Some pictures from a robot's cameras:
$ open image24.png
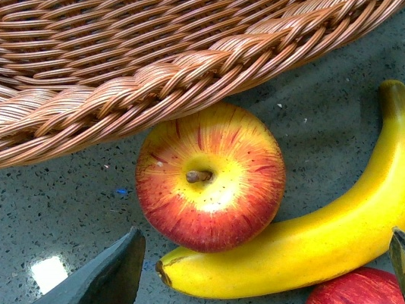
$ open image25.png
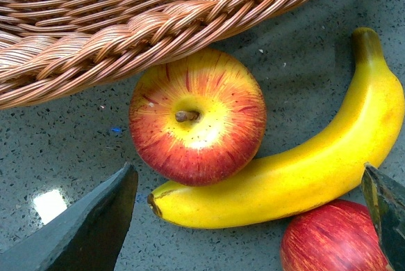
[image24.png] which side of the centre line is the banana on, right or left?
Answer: Right.
